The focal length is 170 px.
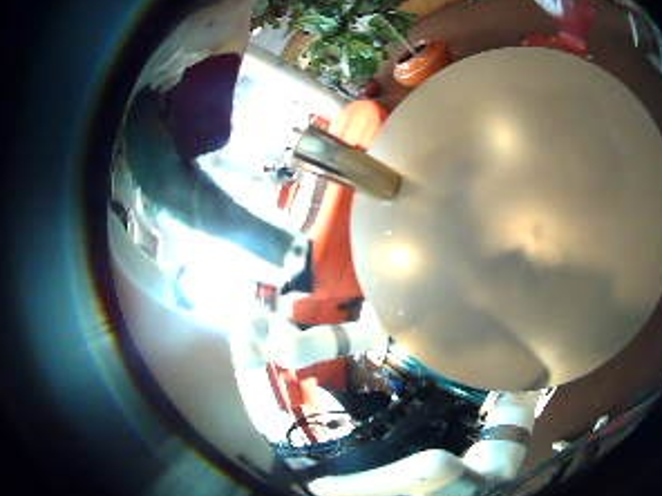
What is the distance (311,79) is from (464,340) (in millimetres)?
3285

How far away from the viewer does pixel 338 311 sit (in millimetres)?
1748

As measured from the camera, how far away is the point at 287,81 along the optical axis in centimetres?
187.0

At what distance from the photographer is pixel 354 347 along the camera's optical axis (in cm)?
45.8

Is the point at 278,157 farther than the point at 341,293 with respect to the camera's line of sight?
Yes

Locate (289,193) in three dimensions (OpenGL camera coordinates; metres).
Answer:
(-0.913, 1.083, -3.578)

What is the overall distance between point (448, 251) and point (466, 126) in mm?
302

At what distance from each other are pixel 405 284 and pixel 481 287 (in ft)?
0.570

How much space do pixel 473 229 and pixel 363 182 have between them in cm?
26.4

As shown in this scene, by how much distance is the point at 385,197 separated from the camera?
41.5cm

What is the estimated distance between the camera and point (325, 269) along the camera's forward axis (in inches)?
47.80

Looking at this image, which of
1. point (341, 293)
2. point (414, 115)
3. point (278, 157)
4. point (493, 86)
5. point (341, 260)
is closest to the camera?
point (493, 86)

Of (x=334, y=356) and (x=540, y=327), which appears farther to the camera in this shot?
(x=334, y=356)

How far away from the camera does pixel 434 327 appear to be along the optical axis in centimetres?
28.5

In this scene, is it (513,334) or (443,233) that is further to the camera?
(443,233)

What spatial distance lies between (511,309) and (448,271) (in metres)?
0.136

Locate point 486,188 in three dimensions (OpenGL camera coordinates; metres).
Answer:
(0.270, 0.100, -0.196)

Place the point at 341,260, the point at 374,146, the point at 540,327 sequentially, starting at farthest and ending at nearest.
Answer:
the point at 341,260 > the point at 374,146 > the point at 540,327

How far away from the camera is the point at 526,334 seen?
128 mm

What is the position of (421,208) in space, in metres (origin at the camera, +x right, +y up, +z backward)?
(0.201, 0.086, -0.335)

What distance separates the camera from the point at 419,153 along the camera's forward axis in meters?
0.351

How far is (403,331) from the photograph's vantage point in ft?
1.169

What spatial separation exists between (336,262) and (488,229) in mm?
1047
